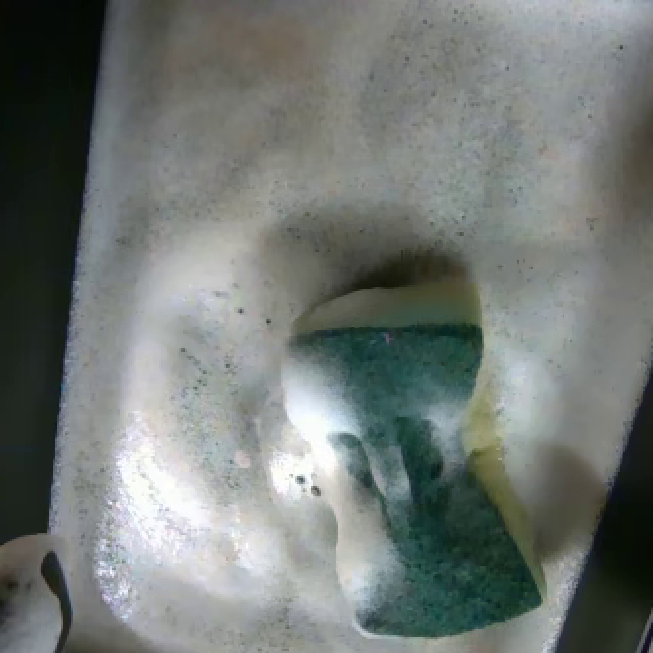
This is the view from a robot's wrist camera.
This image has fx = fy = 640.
Is the TCP nearer the green sponge near (423,500) or the smaller tray near (20,296)? Use a full sentence. Answer: Checking the green sponge near (423,500) against the smaller tray near (20,296), the one nearer my gripper is the green sponge.
